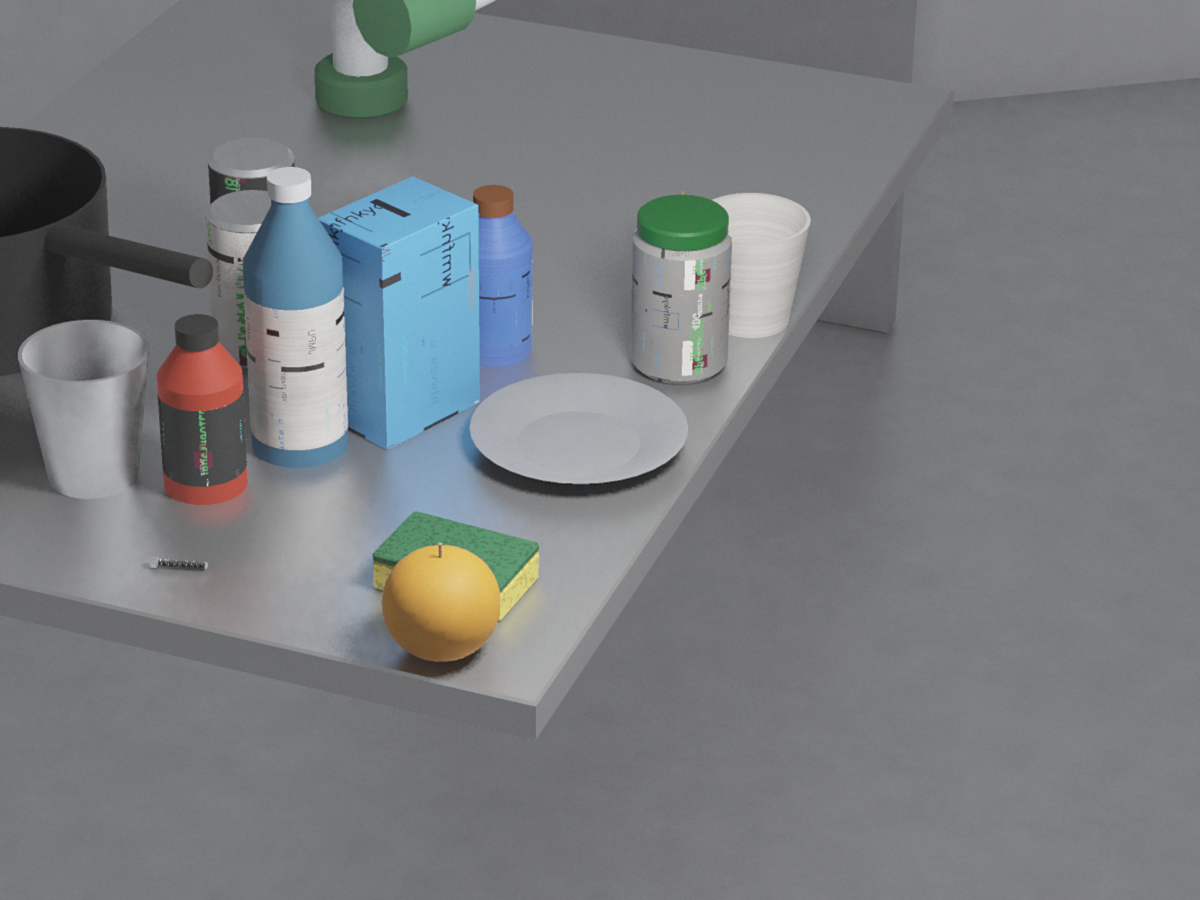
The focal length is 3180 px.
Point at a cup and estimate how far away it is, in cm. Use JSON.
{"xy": [87, 403], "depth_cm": 218.4}
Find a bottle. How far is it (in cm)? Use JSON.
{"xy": [503, 279], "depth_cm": 236.8}
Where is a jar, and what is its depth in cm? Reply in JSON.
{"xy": [681, 289], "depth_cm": 233.8}
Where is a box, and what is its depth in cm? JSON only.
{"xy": [408, 308], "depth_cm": 225.8}
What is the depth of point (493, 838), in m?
3.378
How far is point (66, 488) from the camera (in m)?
2.235
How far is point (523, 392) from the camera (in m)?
2.344
